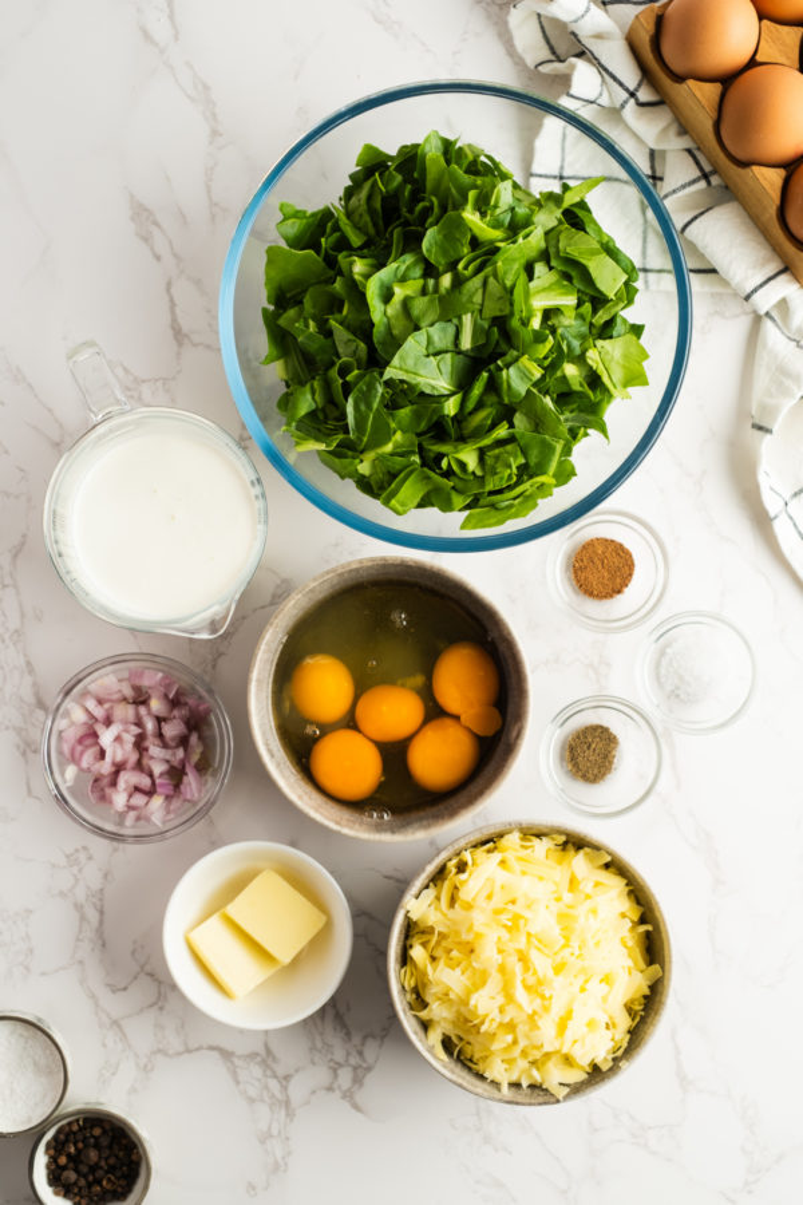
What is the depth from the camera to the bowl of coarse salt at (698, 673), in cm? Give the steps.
Edge pixels: (698, 611), (698, 734)
Physical size across the line of sight: about 6.9 cm
Size in pixels = 734 - 611 = 123 px
Focal length: about 1770 px
Depth = focal length * physical size / size in pixels = 1770 * 6.9 / 123 = 99.3 cm
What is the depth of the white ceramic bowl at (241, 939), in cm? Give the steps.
Edge pixels: (161, 936), (352, 936)
Physical size across the line of sight: about 10.4 cm
Size in pixels = 352 - 161 = 191 px
Depth = focal length * physical size / size in pixels = 1770 * 10.4 / 191 = 96.4 cm
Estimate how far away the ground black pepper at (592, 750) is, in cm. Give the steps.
Edge pixels: (592, 724), (592, 784)
Physical size across the line of sight: about 3.4 cm
Size in pixels = 784 - 724 = 60 px
Depth = focal length * physical size / size in pixels = 1770 * 3.4 / 60 = 100.3 cm
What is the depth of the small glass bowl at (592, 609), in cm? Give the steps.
Edge pixels: (547, 571), (668, 571)
Physical size across the line of sight: about 6.8 cm
Size in pixels = 668 - 547 = 121 px
Depth = focal length * physical size / size in pixels = 1770 * 6.8 / 121 = 99.5 cm
